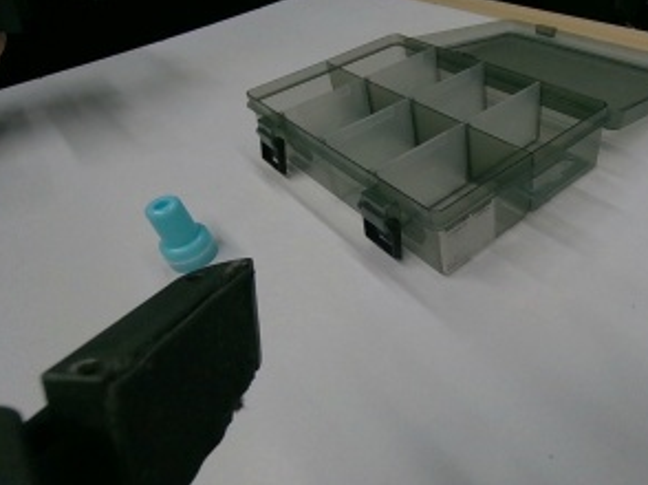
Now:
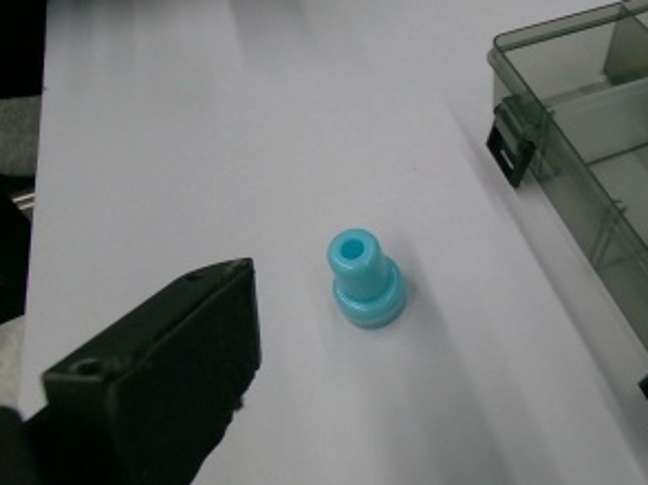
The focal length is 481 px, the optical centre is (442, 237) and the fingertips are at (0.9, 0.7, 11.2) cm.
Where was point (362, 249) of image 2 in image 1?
[170, 207]
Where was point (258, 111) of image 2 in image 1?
[95, 187]
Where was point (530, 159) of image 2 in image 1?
[284, 151]
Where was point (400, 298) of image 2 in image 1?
[209, 243]
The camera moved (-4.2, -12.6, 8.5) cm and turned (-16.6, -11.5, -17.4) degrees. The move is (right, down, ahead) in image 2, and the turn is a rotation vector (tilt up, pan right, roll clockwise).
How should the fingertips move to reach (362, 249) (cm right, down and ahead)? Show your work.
Match in image 1: (170, 207)
Lens distortion: small
Corrected for the turn = (170, 207) rotated by (16.6, 11.5, 17.4) degrees = (310, 3)
Shift in y = 3 - 249 = -246 px
Pixels from centre = 3 - 237 = -234 px
Depth = (focal length * move down - pixels from centre * move ahead) / shift = (481 * (-12.6) - (-234) * 8.5) / (-246) = (-6060.6 - (-1989)) / (-246) = -4071.6 / (-246) = 16.6 cm
Right of the camera = (x - centre x) * depth / focal length = (362 - 442) * 16.6 / 481 = -2.8 cm
Down from the camera = (y - centre y) * depth / focal length = (249 - 237) * 16.6 / 481 = 0.4 cm
From the fingertips = (right, down, depth) - fingertips = (-2.8, 0.4, 16.6) - (0.9, 0.7, 11.2) = (-3.7, -0.3, 5.4) cm
Between the fingers? no
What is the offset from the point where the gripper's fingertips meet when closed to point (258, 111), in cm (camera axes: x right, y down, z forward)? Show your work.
Match in image 1: (95, 187)
Lens distortion: small
Corrected for the turn = (95, 187) rotated by (16.6, 11.5, 17.4) degrees = (248, -36)
Shift in y = -36 - 111 = -147 px
Pixels from centre = -36 - 237 = -273 px
Depth = (focal length * move down - pixels from centre * move ahead) / shift = (481 * (-12.6) - (-273) * 8.5) / (-147) = (-6060.6 - (-2320.5)) / (-147) = -3740.1 / (-147) = 25.4 cm
Right of the camera = (x - centre x) * depth / focal length = (258 - 442) * 25.4 / 481 = -9.7 cm
Down from the camera = (y - centre y) * depth / focal length = (111 - 237) * 25.4 / 481 = -6.7 cm
From the fingertips = (right, down, depth) - fingertips = (-9.7, -6.7, 25.4) - (0.9, 0.7, 11.2) = (-10.6, -7.4, 14.2) cm
Between the fingers? no
